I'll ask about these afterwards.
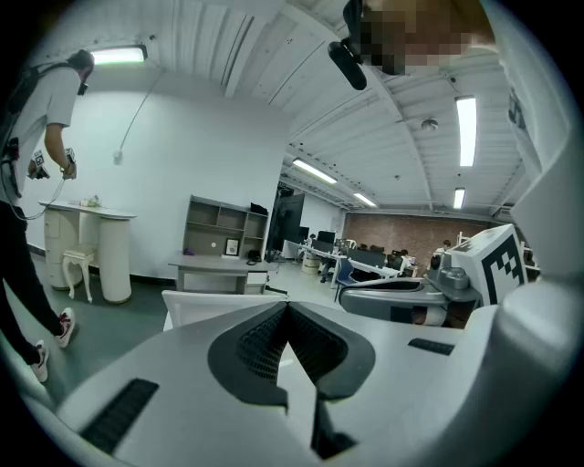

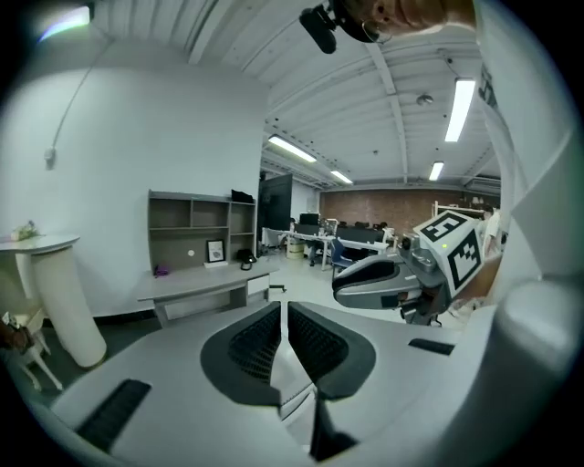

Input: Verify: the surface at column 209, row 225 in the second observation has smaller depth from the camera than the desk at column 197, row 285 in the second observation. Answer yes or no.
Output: No.
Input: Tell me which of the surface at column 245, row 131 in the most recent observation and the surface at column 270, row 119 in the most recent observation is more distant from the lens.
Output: The surface at column 270, row 119 in the most recent observation.
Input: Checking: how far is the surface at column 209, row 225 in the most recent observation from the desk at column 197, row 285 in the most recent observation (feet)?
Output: 1.8 feet.
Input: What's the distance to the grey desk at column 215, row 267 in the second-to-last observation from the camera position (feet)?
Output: 3.7 feet.
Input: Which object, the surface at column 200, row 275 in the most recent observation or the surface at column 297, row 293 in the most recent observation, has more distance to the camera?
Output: The surface at column 297, row 293 in the most recent observation.
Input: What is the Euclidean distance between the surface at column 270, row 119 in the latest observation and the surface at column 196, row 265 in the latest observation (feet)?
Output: 8.6 feet.
